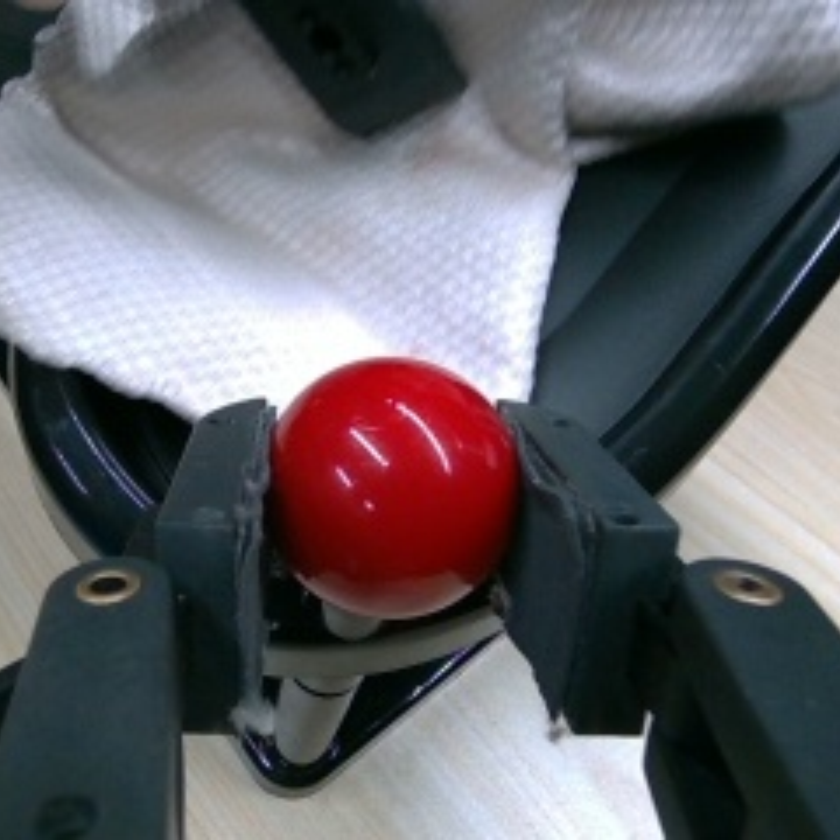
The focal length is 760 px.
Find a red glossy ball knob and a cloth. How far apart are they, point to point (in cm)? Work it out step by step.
Red glossy ball knob: at (393, 449), depth ≈ 7.8 cm
Cloth: at (197, 246), depth ≈ 15.9 cm
Gap in the image plane ≈ 5.1 cm
Depth gap = 15.9 − 7.8 = 8.1 cm
Straight-line distance = √(gap in the image plane² + depth gap²) = √(5.1² + 8.1²) = 9.6 cm
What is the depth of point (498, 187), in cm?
14.6
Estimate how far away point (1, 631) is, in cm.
21.6
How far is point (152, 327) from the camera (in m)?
0.14
